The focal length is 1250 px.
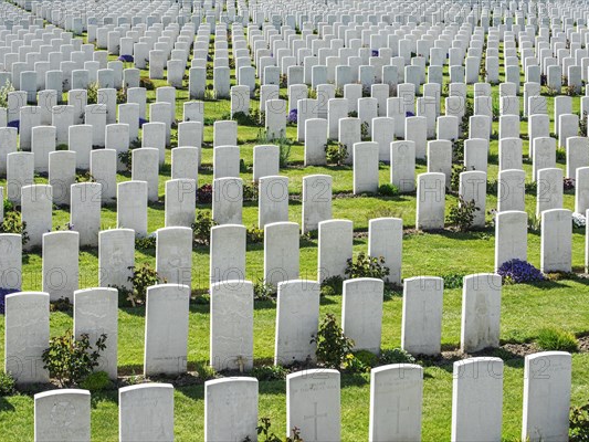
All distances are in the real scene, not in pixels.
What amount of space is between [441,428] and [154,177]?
28.4 ft

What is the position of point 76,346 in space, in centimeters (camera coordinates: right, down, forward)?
(-217, 125, 1246)

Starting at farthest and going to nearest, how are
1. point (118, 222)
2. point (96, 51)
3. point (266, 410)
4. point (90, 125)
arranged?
point (96, 51), point (90, 125), point (118, 222), point (266, 410)

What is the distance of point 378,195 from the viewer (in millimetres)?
19978

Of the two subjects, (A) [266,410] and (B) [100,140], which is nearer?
(A) [266,410]

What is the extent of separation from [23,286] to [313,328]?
418 cm

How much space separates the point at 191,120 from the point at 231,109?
1974mm

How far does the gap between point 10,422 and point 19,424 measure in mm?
92

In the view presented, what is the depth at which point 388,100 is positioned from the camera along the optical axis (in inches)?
922

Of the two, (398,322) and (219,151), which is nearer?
(398,322)

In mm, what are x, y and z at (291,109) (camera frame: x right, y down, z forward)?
(-65, -2184, 24641)

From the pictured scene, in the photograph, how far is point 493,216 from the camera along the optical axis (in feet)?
61.7

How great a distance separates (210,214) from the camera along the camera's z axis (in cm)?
1795

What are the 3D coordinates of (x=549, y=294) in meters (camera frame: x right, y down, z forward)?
(3.16, 0.91, 15.53)

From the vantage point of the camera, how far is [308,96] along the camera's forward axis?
25815mm

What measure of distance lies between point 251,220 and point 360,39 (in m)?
14.2

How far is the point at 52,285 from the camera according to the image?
14.7 metres

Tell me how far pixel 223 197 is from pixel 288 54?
11734 mm

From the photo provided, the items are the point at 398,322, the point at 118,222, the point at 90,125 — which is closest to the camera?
the point at 398,322

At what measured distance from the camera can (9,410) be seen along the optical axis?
11.9 meters

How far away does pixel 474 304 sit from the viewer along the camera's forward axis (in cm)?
1343

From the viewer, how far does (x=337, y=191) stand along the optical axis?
2013 centimetres

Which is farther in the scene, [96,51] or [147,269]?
[96,51]
